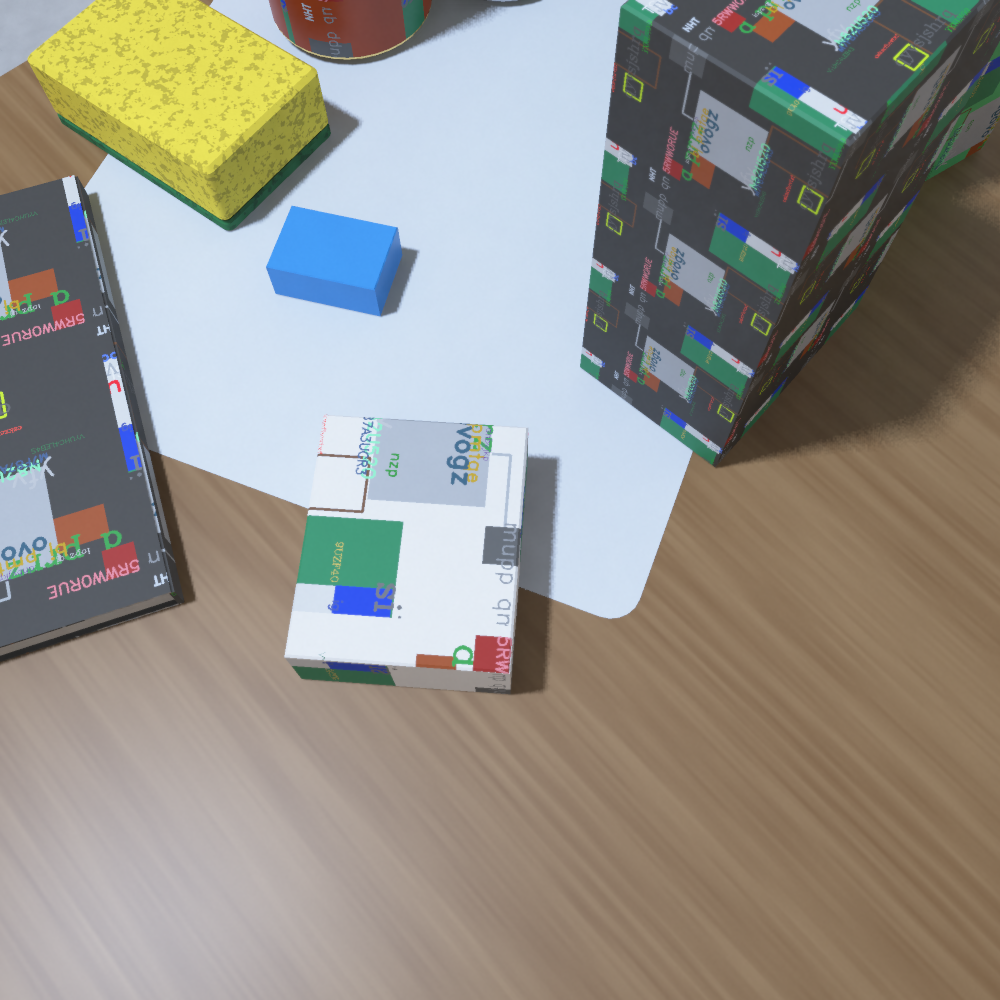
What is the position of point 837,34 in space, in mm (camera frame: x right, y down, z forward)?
(79, -109, 243)

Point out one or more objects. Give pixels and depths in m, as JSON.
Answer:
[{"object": "block", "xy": [335, 260], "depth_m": 0.402}, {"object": "sponge", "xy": [185, 100], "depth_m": 0.411}]

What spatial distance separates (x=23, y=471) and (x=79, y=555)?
4.1 centimetres

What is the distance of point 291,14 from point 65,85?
0.100 metres

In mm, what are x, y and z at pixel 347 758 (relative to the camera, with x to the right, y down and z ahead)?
(-51, 86, 346)

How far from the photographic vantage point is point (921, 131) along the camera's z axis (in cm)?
28.5

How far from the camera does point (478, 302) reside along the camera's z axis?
416 millimetres

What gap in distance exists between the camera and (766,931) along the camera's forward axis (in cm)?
32.3

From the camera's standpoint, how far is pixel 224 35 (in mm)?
424

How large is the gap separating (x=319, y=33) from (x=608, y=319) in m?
0.203

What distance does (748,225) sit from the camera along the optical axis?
0.897 feet

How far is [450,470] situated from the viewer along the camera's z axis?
13.90 inches

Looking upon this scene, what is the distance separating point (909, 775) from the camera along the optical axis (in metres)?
0.341

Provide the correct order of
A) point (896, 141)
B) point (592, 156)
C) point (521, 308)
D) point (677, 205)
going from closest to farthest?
point (896, 141) < point (677, 205) < point (521, 308) < point (592, 156)

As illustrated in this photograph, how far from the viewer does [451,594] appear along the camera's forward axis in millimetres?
336

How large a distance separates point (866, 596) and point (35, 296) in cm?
33.2

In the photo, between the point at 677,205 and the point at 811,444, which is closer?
the point at 677,205
